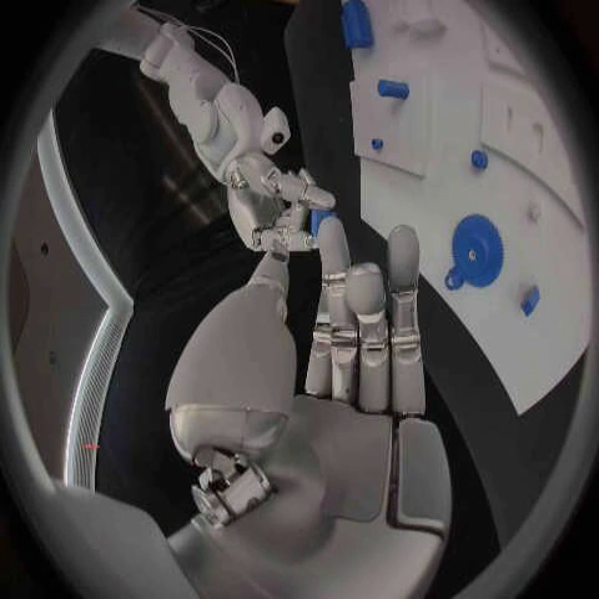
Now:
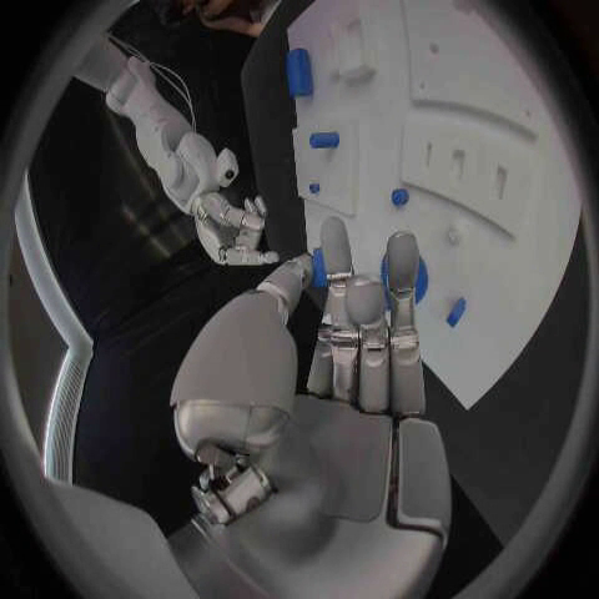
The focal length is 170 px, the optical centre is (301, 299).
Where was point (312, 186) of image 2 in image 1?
[375, 141]
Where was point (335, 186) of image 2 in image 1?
[402, 143]
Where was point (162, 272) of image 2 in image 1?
[202, 239]
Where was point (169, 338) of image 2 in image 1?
[206, 302]
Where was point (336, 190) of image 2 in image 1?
[403, 147]
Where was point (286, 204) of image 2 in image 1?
[338, 166]
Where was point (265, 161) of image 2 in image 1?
[314, 122]
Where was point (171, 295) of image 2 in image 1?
[210, 260]
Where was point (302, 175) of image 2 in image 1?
[361, 131]
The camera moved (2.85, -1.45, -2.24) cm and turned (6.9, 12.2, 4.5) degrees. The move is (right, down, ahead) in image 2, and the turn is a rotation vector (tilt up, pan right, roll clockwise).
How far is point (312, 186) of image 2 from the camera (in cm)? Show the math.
In image 1: (375, 141)
Lens distortion: too large to triangulate
Depth by eye: about 23.6 cm
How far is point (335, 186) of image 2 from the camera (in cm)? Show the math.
In image 1: (402, 143)
Lens distortion: too large to triangulate
Depth by eye: about 21.1 cm
